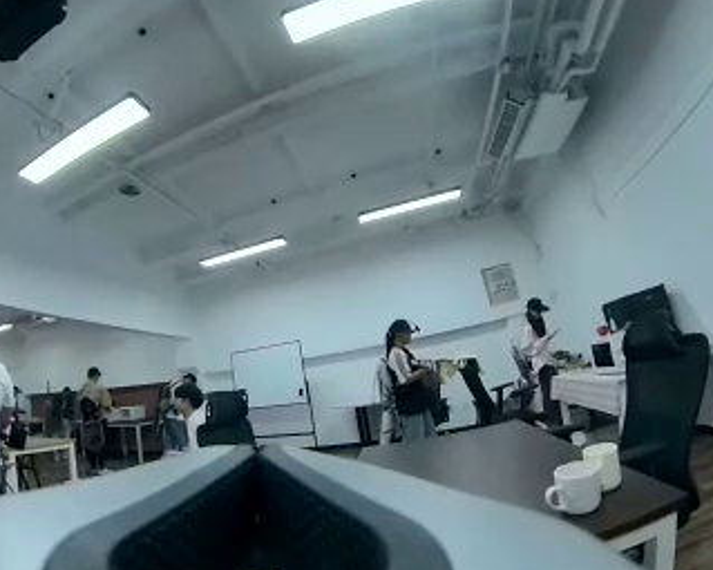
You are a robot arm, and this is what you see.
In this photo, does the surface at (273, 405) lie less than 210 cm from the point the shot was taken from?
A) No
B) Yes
A
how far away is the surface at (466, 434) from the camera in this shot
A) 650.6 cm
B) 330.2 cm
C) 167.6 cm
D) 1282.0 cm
C
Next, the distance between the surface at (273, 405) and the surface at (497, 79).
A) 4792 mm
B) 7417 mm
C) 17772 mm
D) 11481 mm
A
